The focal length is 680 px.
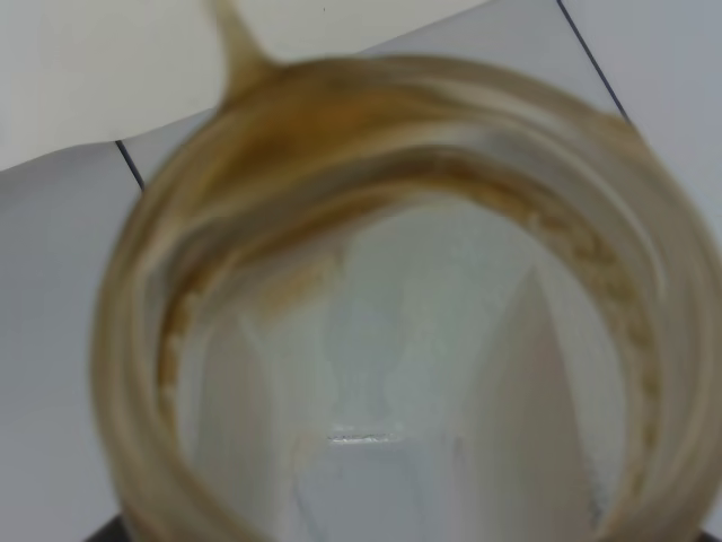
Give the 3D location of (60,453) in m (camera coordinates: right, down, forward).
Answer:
(-0.192, 0.115, 0.443)

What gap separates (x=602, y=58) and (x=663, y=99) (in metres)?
0.06

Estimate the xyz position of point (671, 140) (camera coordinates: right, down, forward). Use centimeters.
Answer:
(25.2, -10.8, 55.1)

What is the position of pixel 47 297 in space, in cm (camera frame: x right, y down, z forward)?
(-21.2, 1.5, 46.8)

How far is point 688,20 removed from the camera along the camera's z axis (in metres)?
0.59

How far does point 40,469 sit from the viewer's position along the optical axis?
0.44 metres

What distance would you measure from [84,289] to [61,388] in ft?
0.22

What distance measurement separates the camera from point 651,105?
0.56m

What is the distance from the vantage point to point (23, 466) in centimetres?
43.9

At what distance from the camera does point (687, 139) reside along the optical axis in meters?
0.55

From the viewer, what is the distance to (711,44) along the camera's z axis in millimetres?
579

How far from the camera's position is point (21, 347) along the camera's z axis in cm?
46.0

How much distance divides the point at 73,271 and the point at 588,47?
0.44 metres

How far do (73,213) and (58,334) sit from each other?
0.277ft

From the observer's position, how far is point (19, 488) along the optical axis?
1.428 feet

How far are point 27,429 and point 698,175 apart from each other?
20.75 inches

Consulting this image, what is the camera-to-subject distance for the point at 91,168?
0.48m
